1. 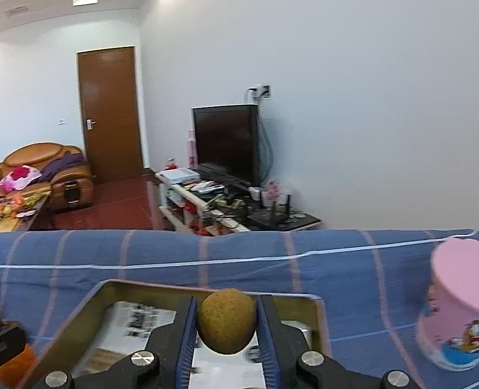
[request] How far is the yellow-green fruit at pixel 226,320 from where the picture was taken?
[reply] About 0.10 metres.
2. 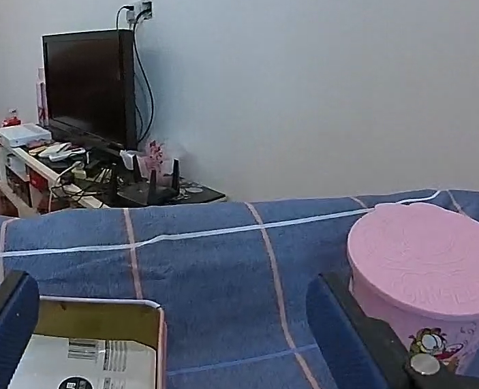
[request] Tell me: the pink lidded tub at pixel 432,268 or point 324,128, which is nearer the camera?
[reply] The pink lidded tub at pixel 432,268.
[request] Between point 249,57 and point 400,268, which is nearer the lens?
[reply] Point 400,268.
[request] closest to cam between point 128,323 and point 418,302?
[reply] Point 418,302.
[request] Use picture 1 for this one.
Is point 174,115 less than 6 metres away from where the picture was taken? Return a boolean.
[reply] True
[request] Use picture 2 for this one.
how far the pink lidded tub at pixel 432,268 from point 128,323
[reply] About 0.17 metres.
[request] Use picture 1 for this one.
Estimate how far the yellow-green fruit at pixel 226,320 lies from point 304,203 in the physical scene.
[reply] About 1.41 metres.
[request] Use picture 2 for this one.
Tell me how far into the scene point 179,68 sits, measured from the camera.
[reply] About 1.44 metres.
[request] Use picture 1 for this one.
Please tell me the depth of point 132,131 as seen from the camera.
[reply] About 4.18 metres.
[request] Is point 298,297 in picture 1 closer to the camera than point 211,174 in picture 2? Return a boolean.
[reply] True
